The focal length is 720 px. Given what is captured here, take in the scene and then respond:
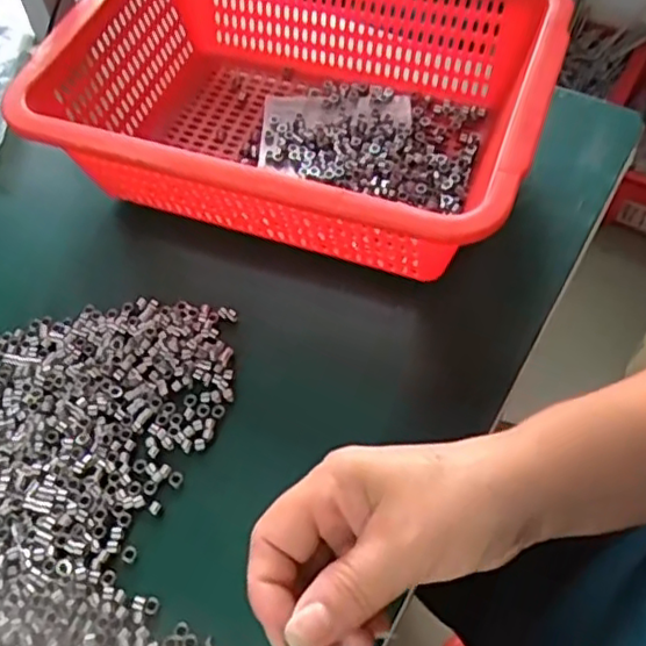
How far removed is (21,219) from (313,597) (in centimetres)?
35.4

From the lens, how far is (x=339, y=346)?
17.25 inches

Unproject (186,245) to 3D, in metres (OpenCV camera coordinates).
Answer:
(-0.090, -0.051, 0.476)

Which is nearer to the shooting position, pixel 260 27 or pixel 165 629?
pixel 165 629

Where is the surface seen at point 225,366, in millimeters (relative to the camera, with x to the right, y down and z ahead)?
(-58, 26, 429)

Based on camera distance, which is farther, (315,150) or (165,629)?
(315,150)

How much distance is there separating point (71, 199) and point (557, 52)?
337mm

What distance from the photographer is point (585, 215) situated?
1.615 ft

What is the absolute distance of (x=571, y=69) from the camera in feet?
5.330

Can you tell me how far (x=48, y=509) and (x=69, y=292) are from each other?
14.7cm

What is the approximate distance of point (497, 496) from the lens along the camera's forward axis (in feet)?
0.933

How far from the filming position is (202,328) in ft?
1.457

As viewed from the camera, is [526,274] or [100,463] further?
[526,274]

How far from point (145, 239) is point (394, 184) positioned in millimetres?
171

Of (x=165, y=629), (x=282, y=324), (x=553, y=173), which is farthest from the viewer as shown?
(x=553, y=173)

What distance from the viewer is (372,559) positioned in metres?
0.281

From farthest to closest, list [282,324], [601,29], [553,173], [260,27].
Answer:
[601,29] → [260,27] → [553,173] → [282,324]

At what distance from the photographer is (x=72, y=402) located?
0.418 m

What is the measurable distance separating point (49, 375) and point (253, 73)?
300 millimetres

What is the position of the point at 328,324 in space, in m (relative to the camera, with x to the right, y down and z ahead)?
(0.003, 0.001, 0.444)

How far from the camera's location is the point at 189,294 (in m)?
0.462

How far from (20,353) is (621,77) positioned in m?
1.612

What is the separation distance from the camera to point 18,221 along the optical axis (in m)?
0.506
